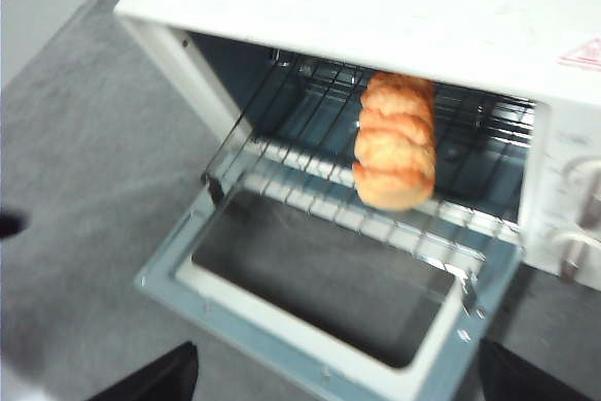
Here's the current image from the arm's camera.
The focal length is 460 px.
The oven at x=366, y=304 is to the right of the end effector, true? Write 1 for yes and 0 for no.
1
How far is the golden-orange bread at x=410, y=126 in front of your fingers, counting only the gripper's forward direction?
8.3 inches
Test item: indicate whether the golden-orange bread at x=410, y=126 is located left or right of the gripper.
right
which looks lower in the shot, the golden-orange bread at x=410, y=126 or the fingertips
the fingertips
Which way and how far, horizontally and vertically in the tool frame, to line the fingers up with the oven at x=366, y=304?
right: 1.0 inches, then down: 4.8 inches
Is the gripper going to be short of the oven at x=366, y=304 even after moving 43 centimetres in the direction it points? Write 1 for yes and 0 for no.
0
